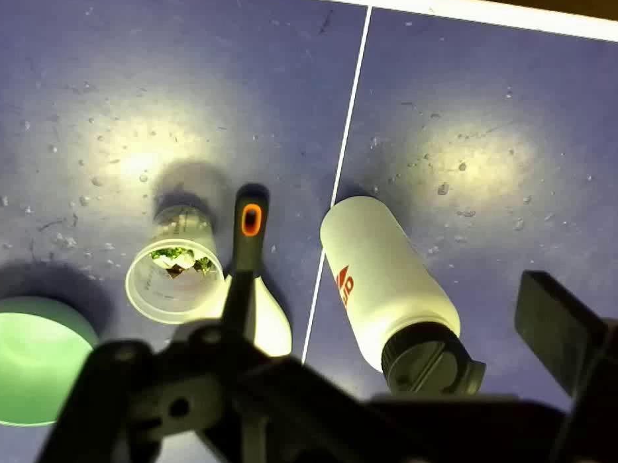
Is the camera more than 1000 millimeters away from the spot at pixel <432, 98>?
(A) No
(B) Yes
(A) No

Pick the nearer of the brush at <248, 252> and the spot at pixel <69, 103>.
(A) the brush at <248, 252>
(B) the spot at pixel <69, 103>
(B) the spot at pixel <69, 103>

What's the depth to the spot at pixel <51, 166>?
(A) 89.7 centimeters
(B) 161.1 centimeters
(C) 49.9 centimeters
(C) 49.9 centimeters

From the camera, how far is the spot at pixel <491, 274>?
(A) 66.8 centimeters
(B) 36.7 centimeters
(A) 66.8 centimeters

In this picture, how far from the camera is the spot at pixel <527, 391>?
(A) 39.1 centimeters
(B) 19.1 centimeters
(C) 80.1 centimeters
(C) 80.1 centimeters

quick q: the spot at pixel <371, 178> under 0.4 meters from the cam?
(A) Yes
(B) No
(B) No

